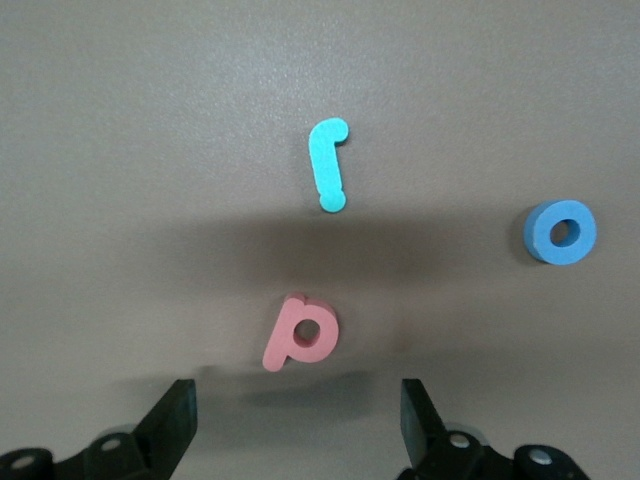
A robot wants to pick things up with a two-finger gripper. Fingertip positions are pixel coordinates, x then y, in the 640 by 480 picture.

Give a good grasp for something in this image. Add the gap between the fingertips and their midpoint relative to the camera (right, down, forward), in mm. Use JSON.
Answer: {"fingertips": [[536, 287], [574, 172]], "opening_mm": 47, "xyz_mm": [92, -5, 153]}

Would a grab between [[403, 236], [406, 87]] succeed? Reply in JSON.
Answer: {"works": false, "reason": "misses"}

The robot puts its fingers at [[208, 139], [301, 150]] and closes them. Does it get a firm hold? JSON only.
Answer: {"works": false, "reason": "misses"}

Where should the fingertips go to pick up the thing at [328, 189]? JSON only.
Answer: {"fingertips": [[282, 165], [374, 166]]}

